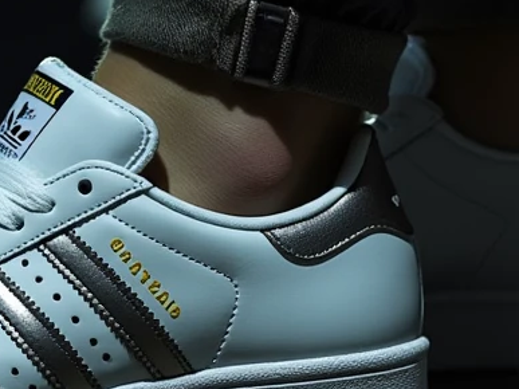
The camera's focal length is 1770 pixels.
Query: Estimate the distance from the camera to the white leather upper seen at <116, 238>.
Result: 0.654 meters.
